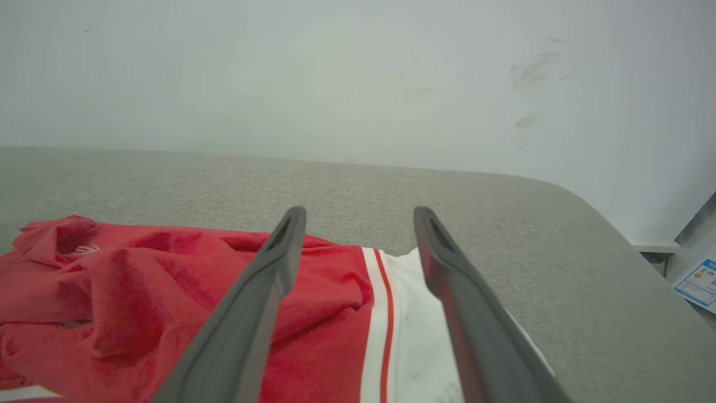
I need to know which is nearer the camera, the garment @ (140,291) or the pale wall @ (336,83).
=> the garment
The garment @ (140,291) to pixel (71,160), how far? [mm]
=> 413 millimetres
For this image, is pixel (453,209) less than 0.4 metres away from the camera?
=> yes
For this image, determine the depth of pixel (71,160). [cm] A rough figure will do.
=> 38 centimetres
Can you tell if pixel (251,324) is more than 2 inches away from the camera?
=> yes
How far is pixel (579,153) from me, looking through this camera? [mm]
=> 556 millimetres
